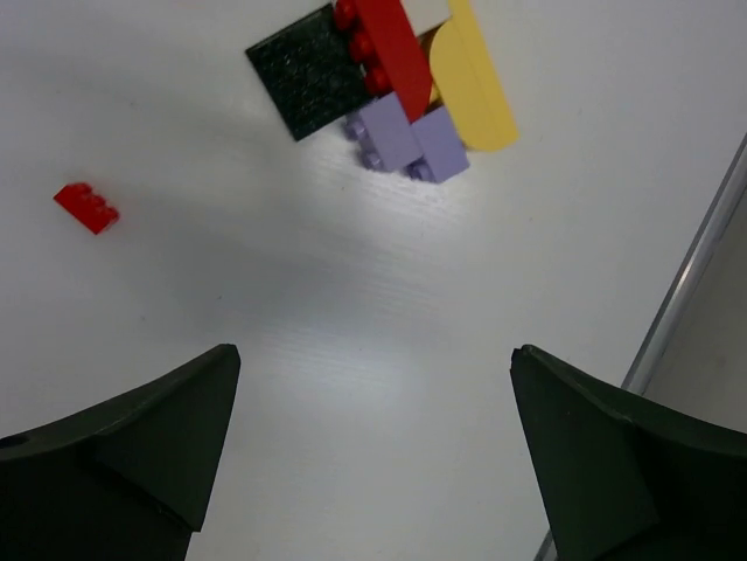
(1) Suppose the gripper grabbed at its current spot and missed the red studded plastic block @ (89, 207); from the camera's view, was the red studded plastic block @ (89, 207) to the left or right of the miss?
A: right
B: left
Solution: B: left
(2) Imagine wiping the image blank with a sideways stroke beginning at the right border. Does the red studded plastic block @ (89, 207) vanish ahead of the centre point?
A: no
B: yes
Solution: A: no
